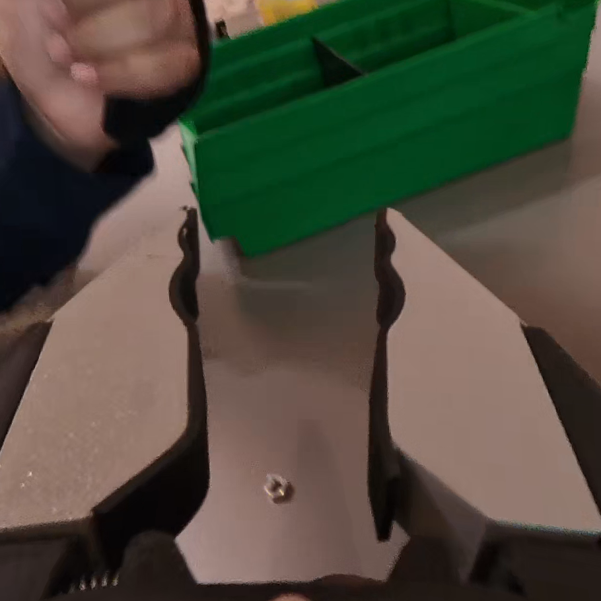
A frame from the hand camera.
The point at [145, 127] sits 9.5 inches from the camera.
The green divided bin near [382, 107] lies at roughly 13.2 inches from the camera.
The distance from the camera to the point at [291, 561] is 8.9 inches.
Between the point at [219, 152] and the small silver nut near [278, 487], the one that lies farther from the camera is the point at [219, 152].
